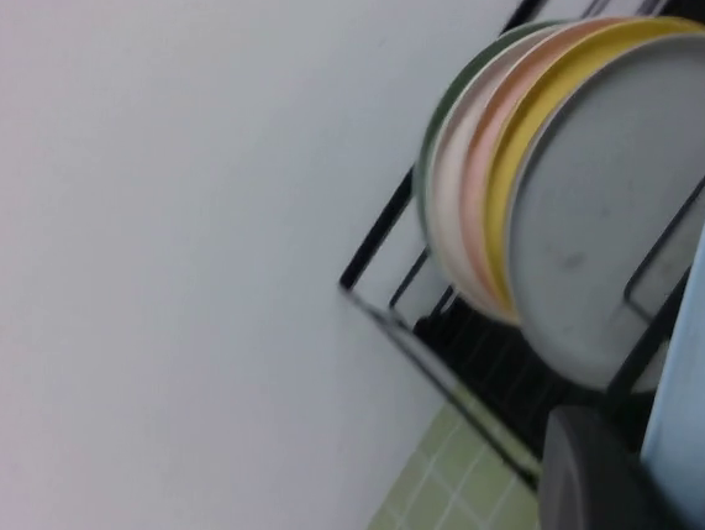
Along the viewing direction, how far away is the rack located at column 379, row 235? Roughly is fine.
63 cm.
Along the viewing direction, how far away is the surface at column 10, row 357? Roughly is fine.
53 cm.
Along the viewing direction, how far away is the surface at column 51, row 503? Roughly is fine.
57 cm.
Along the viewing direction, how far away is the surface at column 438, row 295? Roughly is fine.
68 cm.
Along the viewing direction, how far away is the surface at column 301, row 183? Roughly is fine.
58 cm.
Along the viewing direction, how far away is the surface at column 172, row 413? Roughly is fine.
59 cm.
